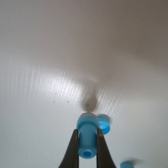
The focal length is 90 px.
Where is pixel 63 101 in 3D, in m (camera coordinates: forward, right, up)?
(0.115, -0.024, -0.020)

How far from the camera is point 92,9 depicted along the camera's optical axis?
0.075 m

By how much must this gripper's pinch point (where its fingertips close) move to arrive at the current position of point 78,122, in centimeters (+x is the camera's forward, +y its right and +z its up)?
(0.3, -1.0, 1.2)

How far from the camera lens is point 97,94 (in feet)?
0.361

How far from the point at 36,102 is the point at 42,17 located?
0.084 metres

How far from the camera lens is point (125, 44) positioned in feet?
0.281

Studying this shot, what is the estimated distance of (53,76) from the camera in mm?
100

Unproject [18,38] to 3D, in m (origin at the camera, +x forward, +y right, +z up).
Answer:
(0.085, -0.057, 0.037)

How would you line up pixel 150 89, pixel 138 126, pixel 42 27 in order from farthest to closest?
pixel 138 126
pixel 150 89
pixel 42 27

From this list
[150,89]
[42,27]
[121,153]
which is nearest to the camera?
[42,27]

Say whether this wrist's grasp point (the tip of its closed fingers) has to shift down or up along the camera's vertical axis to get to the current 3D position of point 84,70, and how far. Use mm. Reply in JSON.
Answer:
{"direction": "up", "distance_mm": 62}

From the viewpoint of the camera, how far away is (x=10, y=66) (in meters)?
0.096

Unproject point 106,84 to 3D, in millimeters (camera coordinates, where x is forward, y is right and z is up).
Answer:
(104, 25, -1)

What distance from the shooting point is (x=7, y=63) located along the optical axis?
95 mm

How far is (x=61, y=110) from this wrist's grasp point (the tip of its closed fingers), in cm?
4.5

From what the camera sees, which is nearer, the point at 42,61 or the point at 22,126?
the point at 42,61

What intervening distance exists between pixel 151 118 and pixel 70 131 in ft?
0.373

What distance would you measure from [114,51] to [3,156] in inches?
9.00

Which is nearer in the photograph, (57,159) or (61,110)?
(61,110)

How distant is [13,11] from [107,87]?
10.5 centimetres

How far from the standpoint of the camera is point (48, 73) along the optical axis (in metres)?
0.099

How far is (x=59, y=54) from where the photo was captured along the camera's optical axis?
90 mm

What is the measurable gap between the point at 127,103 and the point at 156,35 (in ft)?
0.238

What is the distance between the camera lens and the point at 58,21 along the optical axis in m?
0.079

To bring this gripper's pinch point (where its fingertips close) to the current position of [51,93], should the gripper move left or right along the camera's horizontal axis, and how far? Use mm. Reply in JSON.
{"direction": "left", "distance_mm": 41}

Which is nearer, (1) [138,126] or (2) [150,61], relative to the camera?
(2) [150,61]

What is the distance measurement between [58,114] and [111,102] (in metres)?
0.068
